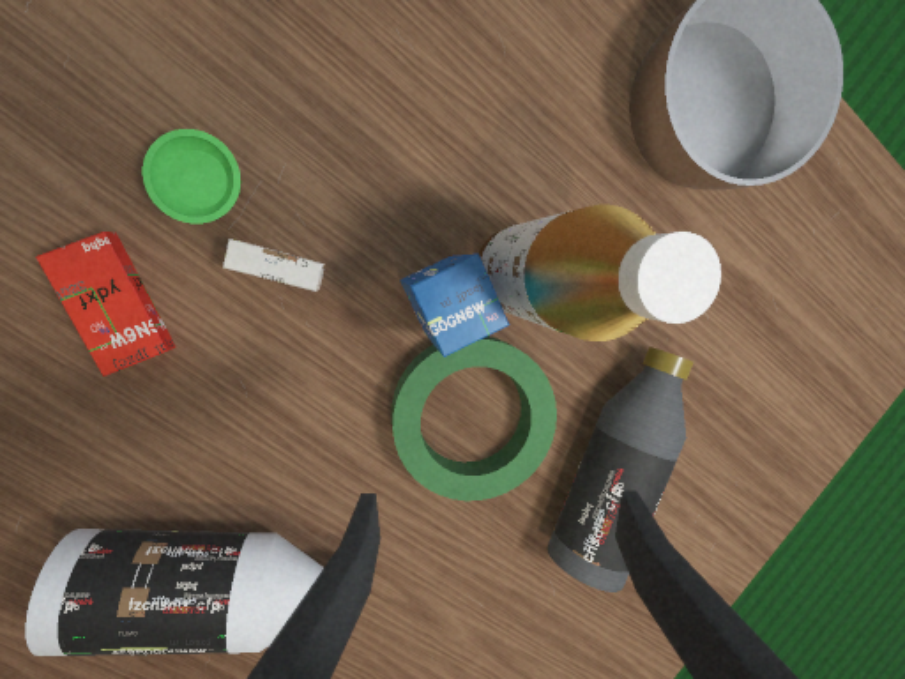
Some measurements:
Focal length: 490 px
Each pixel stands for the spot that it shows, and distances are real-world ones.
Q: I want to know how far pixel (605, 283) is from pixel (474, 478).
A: about 19 centimeters
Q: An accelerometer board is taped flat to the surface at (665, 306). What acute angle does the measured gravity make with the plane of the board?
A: about 90°
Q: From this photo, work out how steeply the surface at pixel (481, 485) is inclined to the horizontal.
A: about 1°
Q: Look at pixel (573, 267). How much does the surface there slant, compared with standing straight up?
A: about 25°
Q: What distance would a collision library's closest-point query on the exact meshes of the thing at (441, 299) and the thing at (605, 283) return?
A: about 1 centimeter
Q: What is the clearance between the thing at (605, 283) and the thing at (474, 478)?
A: about 2 centimeters
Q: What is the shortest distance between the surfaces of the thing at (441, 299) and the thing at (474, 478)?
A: about 1 centimeter
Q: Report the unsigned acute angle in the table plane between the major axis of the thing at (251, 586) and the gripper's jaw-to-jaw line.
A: about 8°
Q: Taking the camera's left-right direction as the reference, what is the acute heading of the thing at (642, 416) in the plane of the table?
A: about 70°
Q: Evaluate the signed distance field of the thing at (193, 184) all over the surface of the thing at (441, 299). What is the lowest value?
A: about 11 centimeters
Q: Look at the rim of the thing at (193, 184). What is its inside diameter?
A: about 5 centimeters
